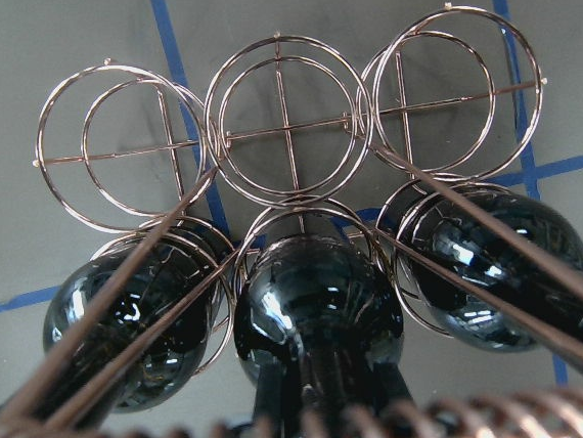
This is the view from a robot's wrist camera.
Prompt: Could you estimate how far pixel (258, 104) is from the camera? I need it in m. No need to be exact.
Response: 0.35 m

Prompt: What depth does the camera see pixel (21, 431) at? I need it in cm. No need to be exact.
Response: 15 cm

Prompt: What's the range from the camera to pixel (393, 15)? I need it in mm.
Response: 339 mm

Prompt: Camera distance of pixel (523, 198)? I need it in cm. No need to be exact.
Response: 21 cm

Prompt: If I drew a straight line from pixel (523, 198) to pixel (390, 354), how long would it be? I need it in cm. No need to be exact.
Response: 9 cm

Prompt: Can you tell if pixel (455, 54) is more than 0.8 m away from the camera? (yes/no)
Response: no

